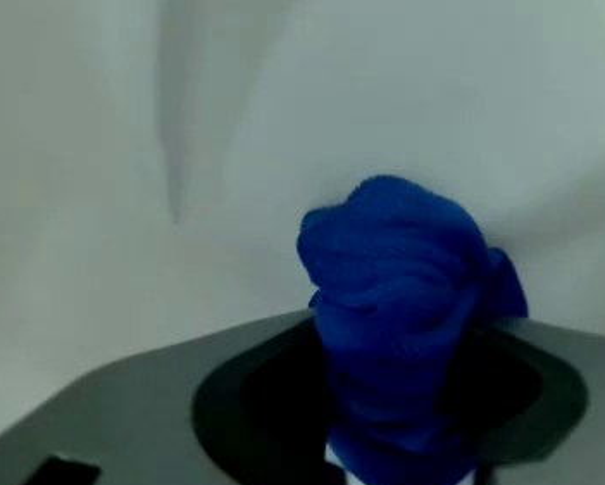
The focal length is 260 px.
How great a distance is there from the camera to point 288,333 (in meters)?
0.082

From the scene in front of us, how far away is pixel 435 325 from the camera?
0.235 ft

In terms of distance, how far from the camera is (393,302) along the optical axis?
2.75 inches

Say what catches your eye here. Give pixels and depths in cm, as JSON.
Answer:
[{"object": "bunched blue cloth", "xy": [404, 299], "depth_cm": 6.9}]

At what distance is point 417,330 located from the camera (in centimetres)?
7.0

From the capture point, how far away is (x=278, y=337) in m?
0.080
